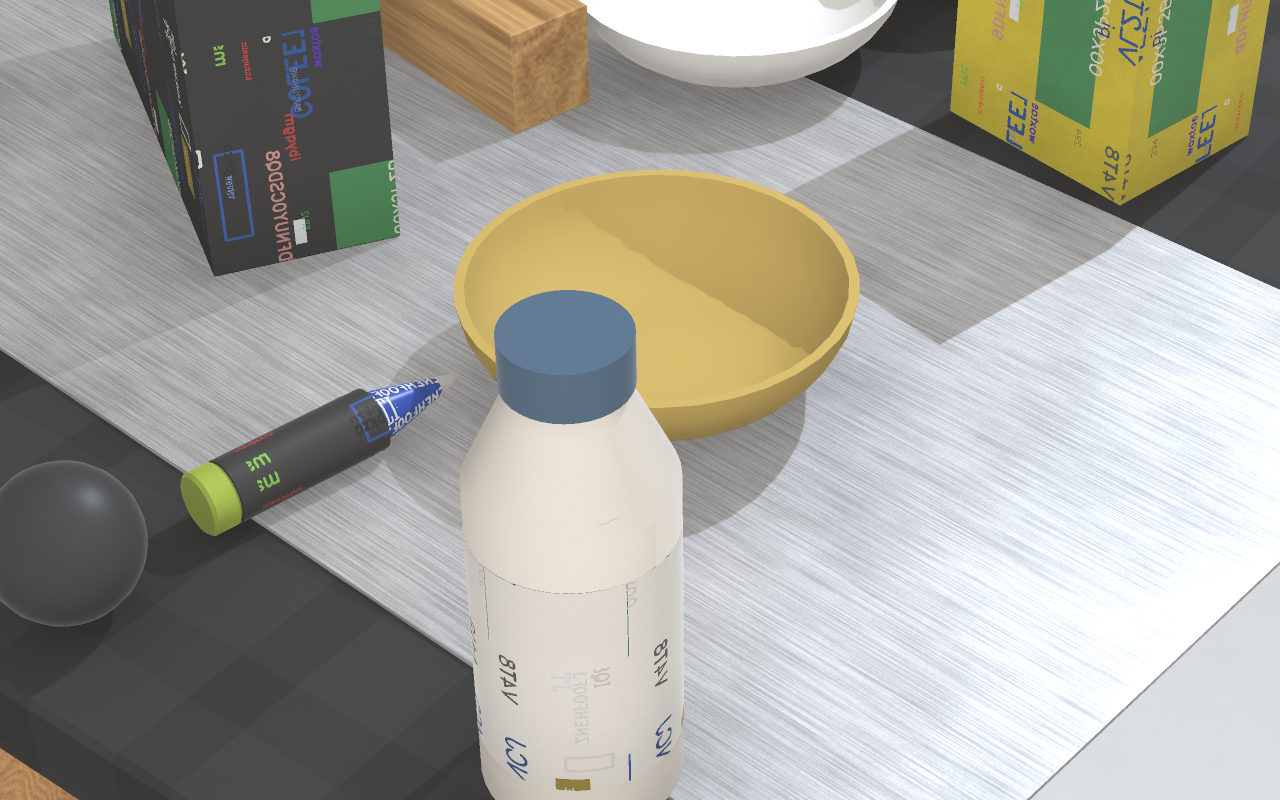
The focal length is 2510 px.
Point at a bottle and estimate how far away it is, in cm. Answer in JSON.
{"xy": [574, 563], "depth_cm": 53.8}
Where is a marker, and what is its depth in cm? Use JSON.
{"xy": [303, 452], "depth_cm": 67.8}
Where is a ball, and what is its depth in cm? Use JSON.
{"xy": [68, 543], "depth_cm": 62.4}
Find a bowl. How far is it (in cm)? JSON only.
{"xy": [683, 283], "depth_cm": 75.2}
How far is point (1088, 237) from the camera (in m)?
0.78
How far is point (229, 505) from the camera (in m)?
0.67
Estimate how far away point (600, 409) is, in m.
0.53
